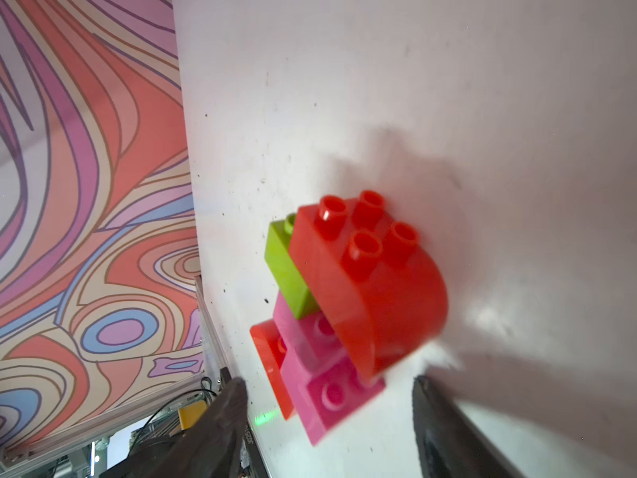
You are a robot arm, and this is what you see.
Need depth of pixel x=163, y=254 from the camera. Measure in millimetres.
Somewhere near 529 millimetres.
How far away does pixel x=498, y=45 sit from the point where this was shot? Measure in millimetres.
58 millimetres, roughly.
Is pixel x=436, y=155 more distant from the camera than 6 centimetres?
Yes.
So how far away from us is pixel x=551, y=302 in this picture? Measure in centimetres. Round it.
Depth: 6 centimetres.
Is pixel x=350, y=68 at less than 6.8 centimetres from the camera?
No.
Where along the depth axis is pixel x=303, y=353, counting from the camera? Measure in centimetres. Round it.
Roughly 10 centimetres.
